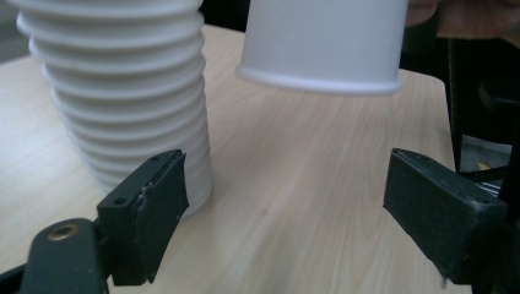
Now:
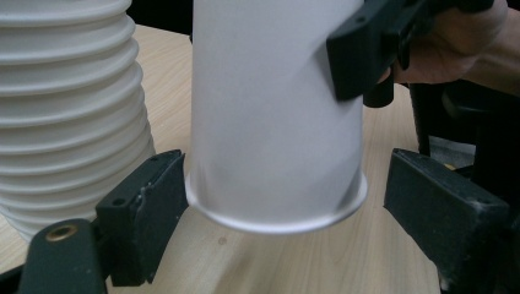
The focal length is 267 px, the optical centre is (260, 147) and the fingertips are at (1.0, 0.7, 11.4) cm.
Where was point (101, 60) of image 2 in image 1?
[171, 50]
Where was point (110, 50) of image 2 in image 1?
[180, 43]
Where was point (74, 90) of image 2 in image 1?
[146, 73]
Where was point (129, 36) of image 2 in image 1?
[198, 31]
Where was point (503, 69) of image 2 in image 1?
out of view
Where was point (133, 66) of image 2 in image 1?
[198, 58]
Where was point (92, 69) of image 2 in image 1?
[163, 57]
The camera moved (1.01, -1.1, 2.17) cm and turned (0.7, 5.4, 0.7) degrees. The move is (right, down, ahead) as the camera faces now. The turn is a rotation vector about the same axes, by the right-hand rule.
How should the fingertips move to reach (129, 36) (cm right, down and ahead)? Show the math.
Match in image 1: (198, 31)
Lens distortion: small
With the camera's turn undone = (198, 31) rotated by (-0.7, -5.4, -0.7) degrees = (170, 33)
Parallax in x = 170 - 129 = 41 px
Pixels from centre = 170 - 260 = -90 px
Depth = (focal length * move right - pixels from centre * move ahead) / parallax = (267 * 1.01 - (-90) * 2.17) / 41 = (269.67 - (-195.3)) / 41 = 464.97 / 41 = 11.3 cm
Right of the camera = (x - centre x) * depth / focal length = (129 - 260) * 11.3 / 267 = -5.5 cm
Down from the camera = (y - centre y) * depth / focal length = (36 - 147) * 11.3 / 267 = -4.7 cm
From the fingertips = (right, down, depth) - fingertips = (-5.5, -4.7, 11.3) - (1.0, 0.7, 11.4) = (-6.5, -5.4, -0.1) cm
Between the fingers? no
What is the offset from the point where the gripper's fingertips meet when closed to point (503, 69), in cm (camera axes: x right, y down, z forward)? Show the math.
Match in image 1: out of view, so can't triangulate
Estimated depth: about 20.7 cm
Right of the camera: about 19.0 cm
Down from the camera: about -6.1 cm
From the fingertips = (right, down, depth) - fingertips = (19.0, -6.1, 20.7) - (1.0, 0.7, 11.4) = (18.0, -6.8, 9.3) cm
Between the fingers? no
